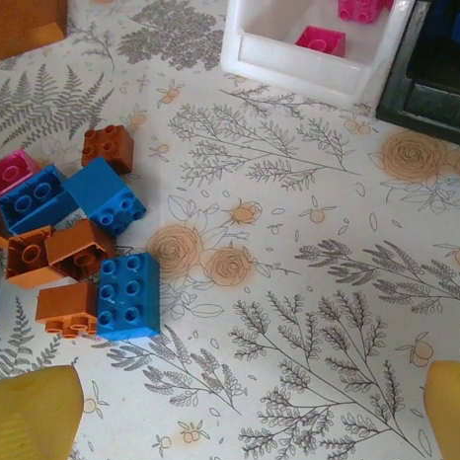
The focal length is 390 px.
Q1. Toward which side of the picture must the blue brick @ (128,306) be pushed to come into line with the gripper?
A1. right

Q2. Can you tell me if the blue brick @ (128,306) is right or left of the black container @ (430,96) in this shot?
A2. left

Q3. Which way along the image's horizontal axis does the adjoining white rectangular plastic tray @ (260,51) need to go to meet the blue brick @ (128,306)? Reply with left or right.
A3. left

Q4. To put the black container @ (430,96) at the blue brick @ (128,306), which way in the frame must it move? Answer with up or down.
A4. down

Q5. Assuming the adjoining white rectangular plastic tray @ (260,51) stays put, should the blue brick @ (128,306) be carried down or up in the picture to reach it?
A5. up

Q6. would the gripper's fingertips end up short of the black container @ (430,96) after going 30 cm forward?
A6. nope

